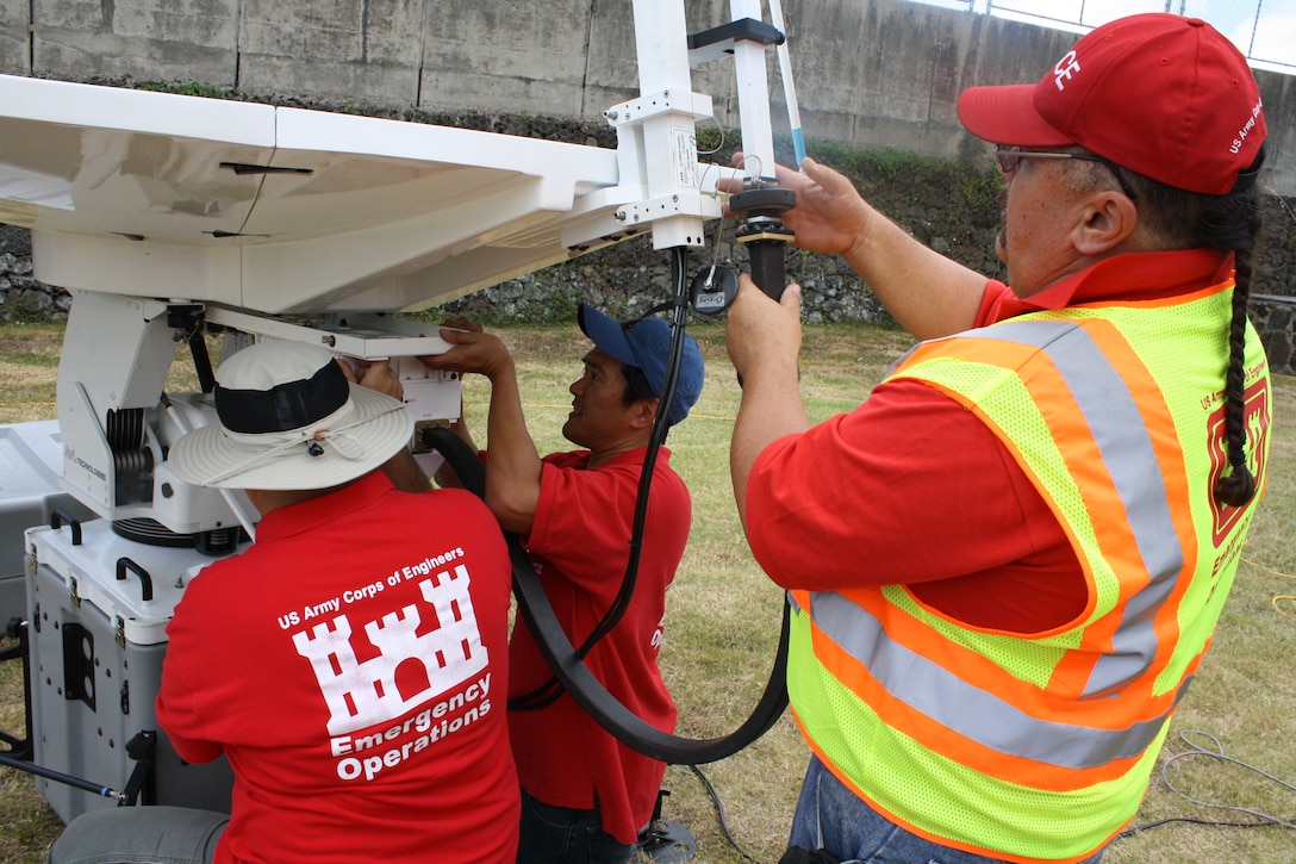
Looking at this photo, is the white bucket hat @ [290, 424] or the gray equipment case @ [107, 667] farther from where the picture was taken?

The gray equipment case.

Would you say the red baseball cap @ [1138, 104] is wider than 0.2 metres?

No.

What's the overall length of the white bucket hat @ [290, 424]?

About 0.29 metres.

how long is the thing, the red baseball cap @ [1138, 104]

About 0.30 metres.

